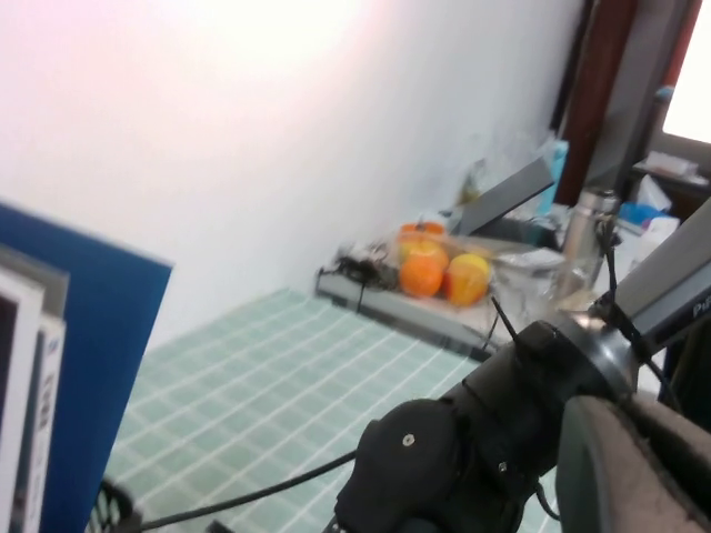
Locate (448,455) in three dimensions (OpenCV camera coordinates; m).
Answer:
(0.046, 0.092, 0.343)

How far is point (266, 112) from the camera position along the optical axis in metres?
0.84

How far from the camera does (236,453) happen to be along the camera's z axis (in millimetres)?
649

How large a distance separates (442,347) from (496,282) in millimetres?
132

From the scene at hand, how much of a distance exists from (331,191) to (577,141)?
3.829 feet

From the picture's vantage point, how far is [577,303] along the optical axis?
1.01 metres

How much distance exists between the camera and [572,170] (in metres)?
1.99

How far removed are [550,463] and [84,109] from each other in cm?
50.3

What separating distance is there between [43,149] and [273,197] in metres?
0.35

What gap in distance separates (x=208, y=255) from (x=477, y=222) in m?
0.62

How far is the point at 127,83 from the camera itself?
0.65 m

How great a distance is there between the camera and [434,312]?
102.1 centimetres

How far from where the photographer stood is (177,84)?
701 millimetres

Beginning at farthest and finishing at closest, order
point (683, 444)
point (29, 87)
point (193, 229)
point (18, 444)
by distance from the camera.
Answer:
point (193, 229) → point (29, 87) → point (18, 444) → point (683, 444)

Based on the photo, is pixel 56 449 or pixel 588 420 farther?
pixel 56 449

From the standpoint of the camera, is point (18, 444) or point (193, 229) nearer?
point (18, 444)

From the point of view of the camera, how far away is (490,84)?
1.47 meters

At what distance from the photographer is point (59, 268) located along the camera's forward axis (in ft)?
1.49

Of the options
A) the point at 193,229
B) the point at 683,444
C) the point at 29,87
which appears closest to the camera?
the point at 683,444

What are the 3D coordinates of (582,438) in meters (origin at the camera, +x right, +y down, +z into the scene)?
(0.034, 0.025, 0.102)

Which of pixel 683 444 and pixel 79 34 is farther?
pixel 79 34

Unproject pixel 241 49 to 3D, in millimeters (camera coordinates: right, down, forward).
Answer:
(-131, -253, 766)

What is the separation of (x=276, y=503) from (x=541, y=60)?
1.45 meters
